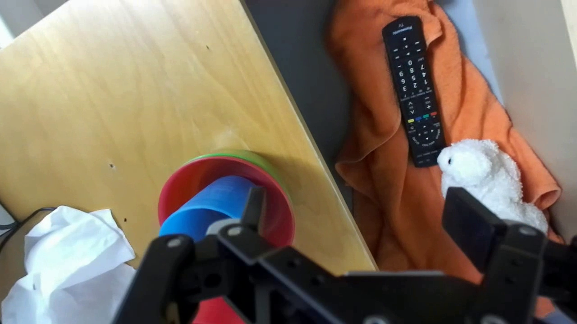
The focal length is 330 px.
To group a napkin with the black TV remote, which side of the photo, left or right, should it be placed on? -> right
To carry something from the blue cup over to the black TV remote, which direction in the camera image does the arm travel, left or right? -> right
Which way does the white plush toy travel if it's shoved outward, away from the photo's middle, left or right? -> right
A tray lid slides in from the camera's right side. Which is hidden last: the blue cup or the white plush toy? -> the blue cup
If y coordinates were measured upward from the bottom edge of the photo, which of the black TV remote or the white plush toy would have the larger y? -> the black TV remote
With scissors working up from the picture's bottom, which of the black TV remote or the white plush toy do they reach first? -> the white plush toy
